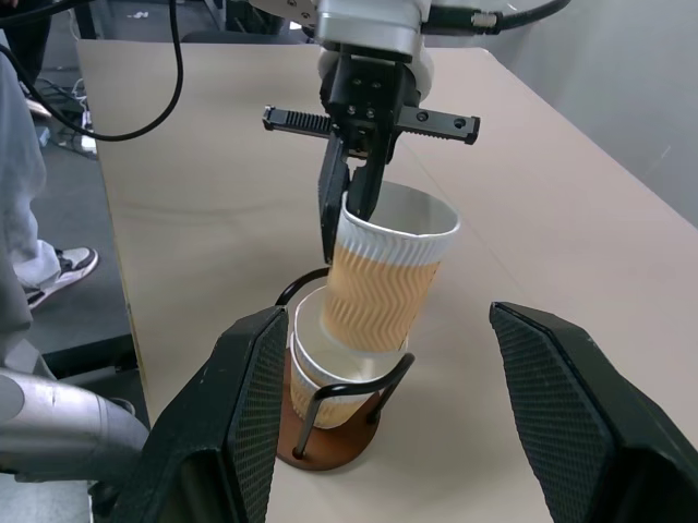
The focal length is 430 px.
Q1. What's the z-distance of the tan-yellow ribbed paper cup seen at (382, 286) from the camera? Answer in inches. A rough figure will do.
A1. 8 in

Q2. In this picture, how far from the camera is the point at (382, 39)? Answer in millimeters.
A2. 194 mm

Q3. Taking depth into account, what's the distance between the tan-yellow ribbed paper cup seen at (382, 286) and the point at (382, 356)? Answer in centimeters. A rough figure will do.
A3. 5 cm

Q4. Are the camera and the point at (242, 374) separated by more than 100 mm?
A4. no

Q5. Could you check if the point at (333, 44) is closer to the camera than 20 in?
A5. yes

